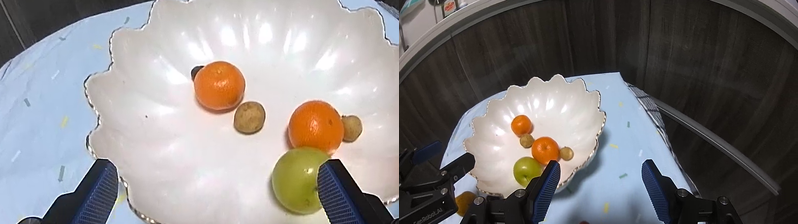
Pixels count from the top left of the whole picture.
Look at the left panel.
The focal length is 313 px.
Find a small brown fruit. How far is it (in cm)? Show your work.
Position in the image: (249, 118)
Opposite edges: (248, 134), (251, 101)
Span in pixels = √((251 - 248)² + (134 - 101)²) = 33 px
True span ≈ 2.9 cm
Depth = focal length · true span / span in pixels = 313 · 2.9 / 33 = 27.5 cm
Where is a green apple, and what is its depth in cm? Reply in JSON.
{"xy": [295, 178], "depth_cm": 19.7}
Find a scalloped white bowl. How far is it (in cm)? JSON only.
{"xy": [262, 35], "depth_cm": 33.6}
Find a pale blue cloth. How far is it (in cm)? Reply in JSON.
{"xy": [28, 100], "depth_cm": 31.3}
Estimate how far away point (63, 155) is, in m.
0.27
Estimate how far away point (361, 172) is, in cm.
22.5
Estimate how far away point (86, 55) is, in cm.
36.1
